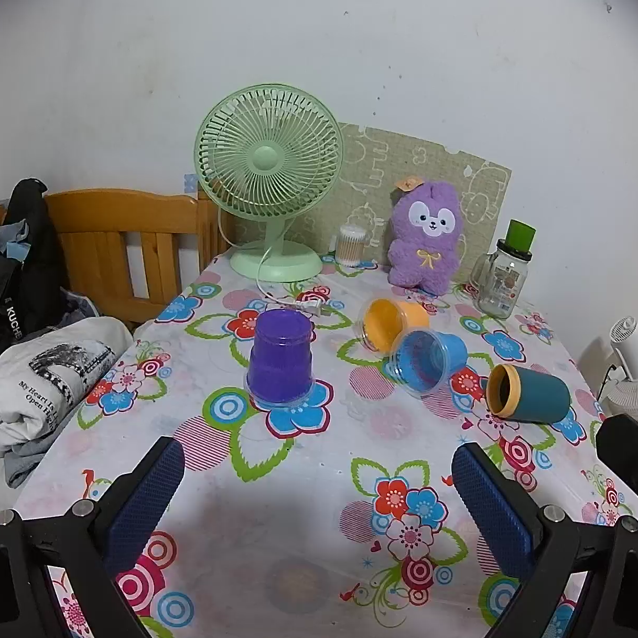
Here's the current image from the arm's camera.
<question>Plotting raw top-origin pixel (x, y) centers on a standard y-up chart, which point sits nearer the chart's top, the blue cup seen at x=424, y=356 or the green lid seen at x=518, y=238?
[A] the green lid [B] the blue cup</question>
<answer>B</answer>
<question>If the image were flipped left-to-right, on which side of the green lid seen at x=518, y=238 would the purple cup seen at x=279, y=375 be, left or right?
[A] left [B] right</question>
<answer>B</answer>
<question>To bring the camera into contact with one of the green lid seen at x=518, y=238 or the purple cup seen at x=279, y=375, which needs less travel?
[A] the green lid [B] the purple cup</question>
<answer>B</answer>
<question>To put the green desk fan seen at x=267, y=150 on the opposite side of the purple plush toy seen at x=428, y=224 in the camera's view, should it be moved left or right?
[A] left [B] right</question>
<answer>B</answer>
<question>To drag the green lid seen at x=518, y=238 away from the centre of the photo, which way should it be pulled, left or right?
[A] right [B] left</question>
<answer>A</answer>
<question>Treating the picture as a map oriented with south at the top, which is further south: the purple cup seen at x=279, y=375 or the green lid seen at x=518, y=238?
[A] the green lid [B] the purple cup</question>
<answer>A</answer>
